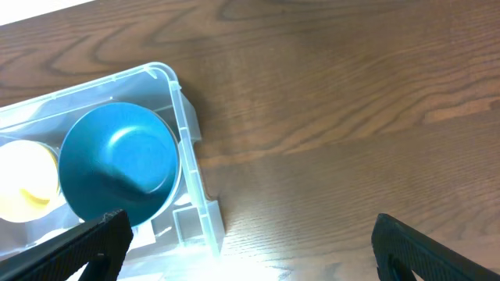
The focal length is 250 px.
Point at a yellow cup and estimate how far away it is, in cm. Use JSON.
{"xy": [30, 191], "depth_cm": 40.2}
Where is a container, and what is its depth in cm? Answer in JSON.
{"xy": [176, 245], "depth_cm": 41.3}
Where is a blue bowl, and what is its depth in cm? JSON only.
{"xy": [120, 163], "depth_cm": 39.6}
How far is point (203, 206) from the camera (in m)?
0.29
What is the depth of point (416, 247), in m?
0.07
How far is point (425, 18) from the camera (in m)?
0.41
